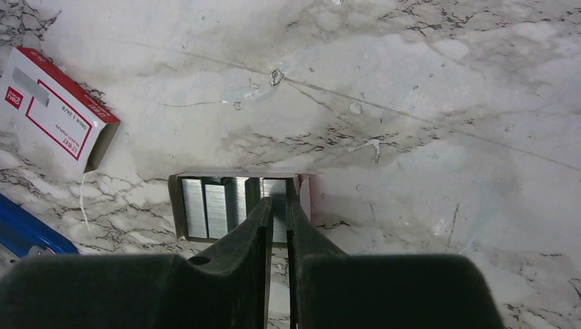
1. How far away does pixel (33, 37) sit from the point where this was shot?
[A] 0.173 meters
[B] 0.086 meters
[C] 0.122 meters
A
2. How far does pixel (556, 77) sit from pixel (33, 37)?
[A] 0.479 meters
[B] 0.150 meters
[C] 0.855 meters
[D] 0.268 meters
D
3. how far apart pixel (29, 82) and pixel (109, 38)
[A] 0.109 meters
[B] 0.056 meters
B
